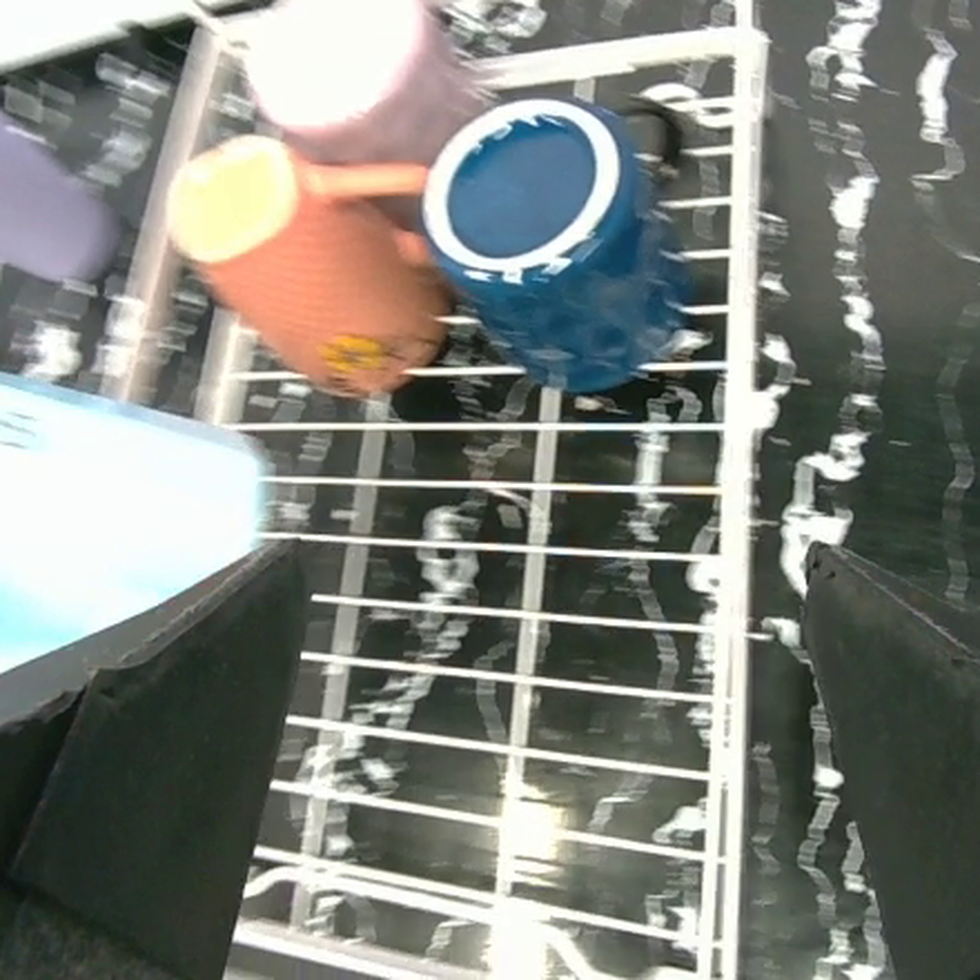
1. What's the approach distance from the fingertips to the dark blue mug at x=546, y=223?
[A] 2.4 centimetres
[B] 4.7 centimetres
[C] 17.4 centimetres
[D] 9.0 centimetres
[C] 17.4 centimetres
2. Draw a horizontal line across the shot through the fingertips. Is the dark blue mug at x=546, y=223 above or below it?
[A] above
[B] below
[A] above
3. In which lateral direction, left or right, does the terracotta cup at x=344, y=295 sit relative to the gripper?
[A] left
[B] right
[A] left
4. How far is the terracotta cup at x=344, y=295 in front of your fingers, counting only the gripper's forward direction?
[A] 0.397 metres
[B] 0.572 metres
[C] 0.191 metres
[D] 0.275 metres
[C] 0.191 metres
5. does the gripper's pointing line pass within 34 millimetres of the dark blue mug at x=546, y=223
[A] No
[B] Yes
[A] No
